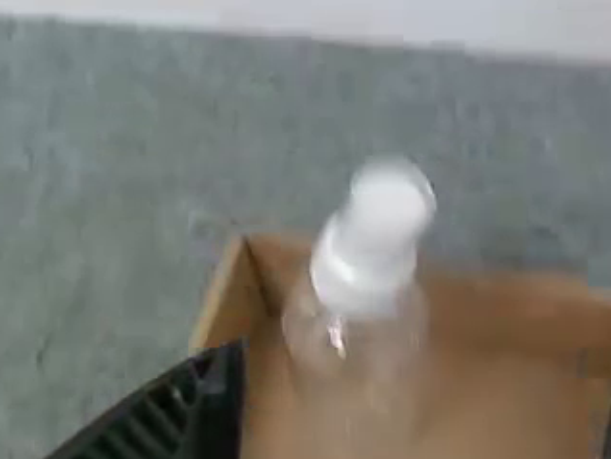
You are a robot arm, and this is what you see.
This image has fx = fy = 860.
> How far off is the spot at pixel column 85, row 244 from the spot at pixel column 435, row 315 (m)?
0.169 m
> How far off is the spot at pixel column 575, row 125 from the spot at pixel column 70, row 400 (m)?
0.288 m
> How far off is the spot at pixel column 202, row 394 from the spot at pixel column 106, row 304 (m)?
0.297 m
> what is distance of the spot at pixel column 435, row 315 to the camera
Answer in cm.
37.1 cm
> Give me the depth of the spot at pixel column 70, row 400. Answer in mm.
374 mm
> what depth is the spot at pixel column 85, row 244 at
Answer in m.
0.416 m
